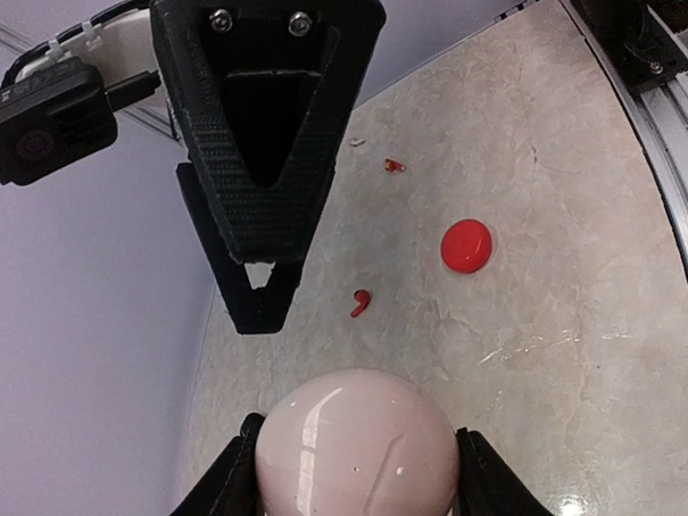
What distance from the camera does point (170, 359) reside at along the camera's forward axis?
0.67m

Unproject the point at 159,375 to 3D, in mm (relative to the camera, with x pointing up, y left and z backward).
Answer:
(-211, 331, -649)

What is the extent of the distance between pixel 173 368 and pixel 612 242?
69.6 cm

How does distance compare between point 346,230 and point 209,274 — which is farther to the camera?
point 209,274

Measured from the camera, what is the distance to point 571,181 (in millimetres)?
300

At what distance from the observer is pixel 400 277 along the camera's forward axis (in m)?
0.41

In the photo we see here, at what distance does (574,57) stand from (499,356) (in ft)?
1.03

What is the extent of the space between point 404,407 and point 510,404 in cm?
22.7

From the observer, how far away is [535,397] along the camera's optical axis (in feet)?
0.84

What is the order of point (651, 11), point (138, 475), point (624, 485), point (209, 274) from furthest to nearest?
1. point (209, 274)
2. point (138, 475)
3. point (651, 11)
4. point (624, 485)

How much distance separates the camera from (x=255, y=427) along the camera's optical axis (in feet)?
1.46

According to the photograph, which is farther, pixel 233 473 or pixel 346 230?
pixel 346 230

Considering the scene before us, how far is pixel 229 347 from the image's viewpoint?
61.4 cm

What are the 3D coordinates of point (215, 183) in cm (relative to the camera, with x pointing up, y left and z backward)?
(1.7, 2.9, -8.8)

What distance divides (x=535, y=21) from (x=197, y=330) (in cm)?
75.2

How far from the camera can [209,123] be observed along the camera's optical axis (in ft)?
0.29

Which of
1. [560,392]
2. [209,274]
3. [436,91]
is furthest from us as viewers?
[209,274]

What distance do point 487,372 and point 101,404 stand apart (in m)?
0.60

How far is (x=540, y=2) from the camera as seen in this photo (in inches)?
15.94

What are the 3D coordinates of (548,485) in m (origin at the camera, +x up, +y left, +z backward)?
(-0.156, -0.139, -0.219)

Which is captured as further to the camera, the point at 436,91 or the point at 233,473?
the point at 436,91

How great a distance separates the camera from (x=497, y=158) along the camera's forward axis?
1.219 ft

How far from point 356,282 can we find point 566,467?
0.30 metres
